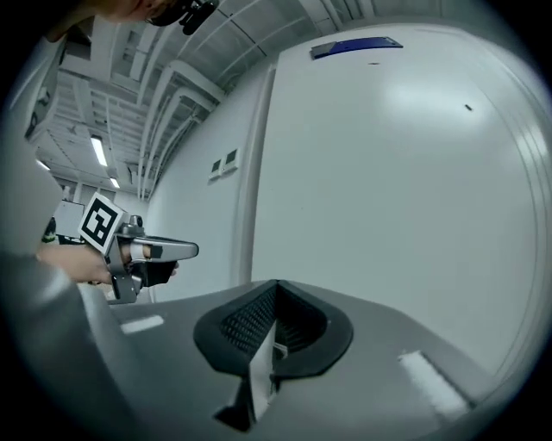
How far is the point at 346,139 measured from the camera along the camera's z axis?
0.536 ft

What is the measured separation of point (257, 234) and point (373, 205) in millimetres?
177

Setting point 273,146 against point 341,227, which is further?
point 273,146

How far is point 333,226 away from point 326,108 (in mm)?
212

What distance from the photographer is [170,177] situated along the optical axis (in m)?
1.102

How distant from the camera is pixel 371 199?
13.9 centimetres

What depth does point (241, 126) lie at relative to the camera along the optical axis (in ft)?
1.462

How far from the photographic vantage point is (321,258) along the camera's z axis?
0.160 m

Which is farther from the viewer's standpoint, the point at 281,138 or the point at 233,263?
the point at 233,263

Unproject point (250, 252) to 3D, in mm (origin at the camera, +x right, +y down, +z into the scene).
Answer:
(-71, 81, 297)

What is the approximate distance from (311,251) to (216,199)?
407 mm

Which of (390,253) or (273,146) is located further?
(273,146)

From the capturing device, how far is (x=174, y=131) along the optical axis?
3.096ft

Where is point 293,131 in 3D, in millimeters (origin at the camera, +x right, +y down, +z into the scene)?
(24, -160, 212)

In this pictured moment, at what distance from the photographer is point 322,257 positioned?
160 millimetres

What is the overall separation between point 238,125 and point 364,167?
21.11 inches

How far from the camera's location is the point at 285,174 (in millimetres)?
208

